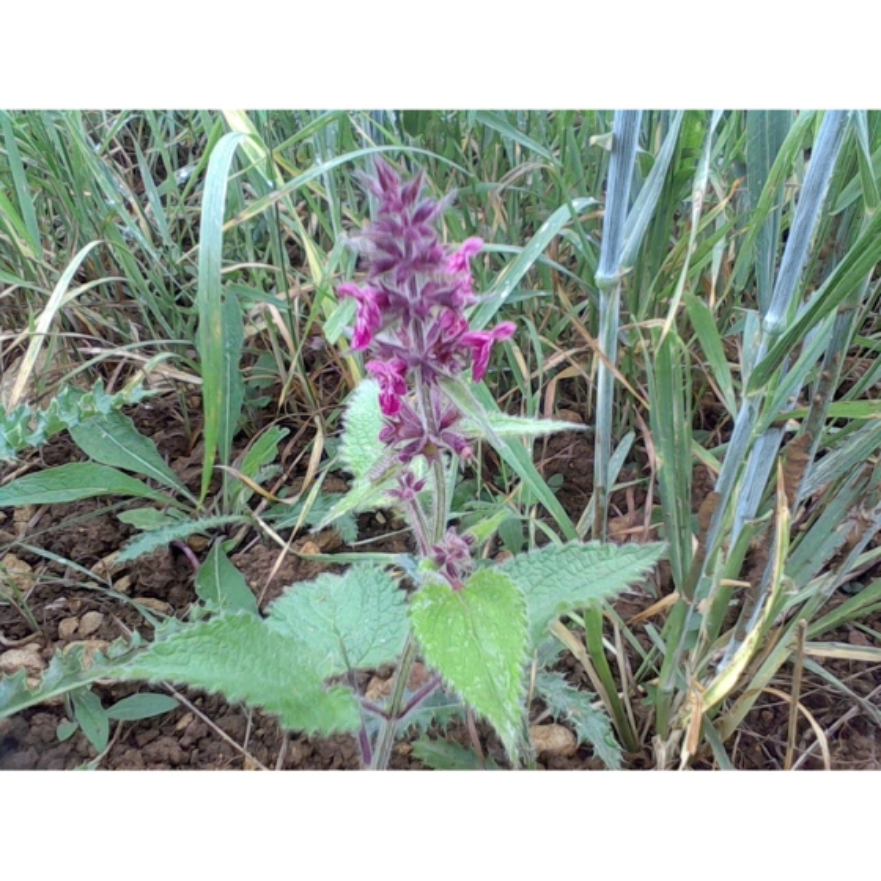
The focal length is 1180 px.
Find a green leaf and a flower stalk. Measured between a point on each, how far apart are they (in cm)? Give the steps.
Green leaf: at (219, 318), depth: about 43.6 cm
Flower stalk: at (417, 372), depth: about 38.1 cm
Gap across the image: about 7.8 cm
Depth gap = 43.6 - 38.1 = 5.5 cm
Straight-line distance = sqrt(gap across the image^2 + depth gap^2) = sqrt(7.8^2 + 5.5^2) = 9.5 cm
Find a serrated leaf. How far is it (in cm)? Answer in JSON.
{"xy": [249, 672], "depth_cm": 42.2}
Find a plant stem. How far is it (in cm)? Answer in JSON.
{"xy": [394, 710], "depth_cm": 45.1}
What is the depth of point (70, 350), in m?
0.631
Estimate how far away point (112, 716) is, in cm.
51.2
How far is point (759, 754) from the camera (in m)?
0.503
